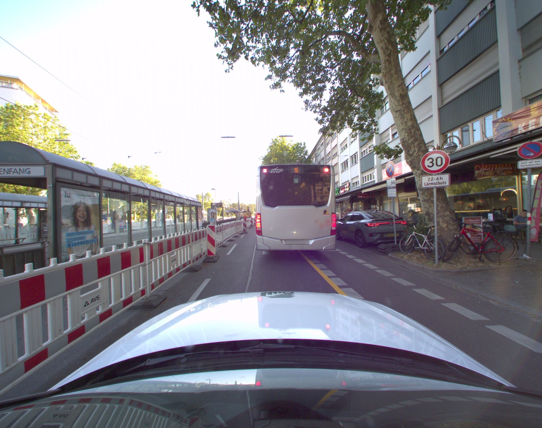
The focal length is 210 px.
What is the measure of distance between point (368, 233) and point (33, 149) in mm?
10169

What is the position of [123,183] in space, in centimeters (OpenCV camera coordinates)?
(-492, -100, 703)

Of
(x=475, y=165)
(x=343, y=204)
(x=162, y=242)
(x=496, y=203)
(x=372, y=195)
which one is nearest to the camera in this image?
(x=162, y=242)

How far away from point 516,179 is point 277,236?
407 inches

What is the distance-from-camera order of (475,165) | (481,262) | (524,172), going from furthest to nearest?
(475,165), (524,172), (481,262)

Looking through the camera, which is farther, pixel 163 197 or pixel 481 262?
pixel 163 197

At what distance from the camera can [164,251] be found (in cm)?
434

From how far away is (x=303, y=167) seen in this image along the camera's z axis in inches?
254

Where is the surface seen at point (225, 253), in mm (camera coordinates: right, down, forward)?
(-1736, 1497, 8058)

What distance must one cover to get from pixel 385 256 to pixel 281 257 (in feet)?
12.2

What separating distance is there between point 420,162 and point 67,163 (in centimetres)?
891

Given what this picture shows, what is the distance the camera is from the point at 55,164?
4799mm

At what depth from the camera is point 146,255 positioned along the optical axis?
142 inches

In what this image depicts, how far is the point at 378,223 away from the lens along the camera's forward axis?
27.2 feet

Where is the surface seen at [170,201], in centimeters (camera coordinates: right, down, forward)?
(-554, -70, 1160)

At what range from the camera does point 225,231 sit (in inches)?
432

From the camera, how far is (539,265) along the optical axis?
4.73m

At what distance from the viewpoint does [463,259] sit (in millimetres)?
5464

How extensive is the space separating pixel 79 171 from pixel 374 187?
16.7 meters

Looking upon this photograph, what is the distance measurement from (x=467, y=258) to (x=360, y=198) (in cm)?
1864

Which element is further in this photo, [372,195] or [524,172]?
[372,195]

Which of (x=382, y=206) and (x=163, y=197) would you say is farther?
(x=382, y=206)

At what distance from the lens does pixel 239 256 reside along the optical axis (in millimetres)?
7644
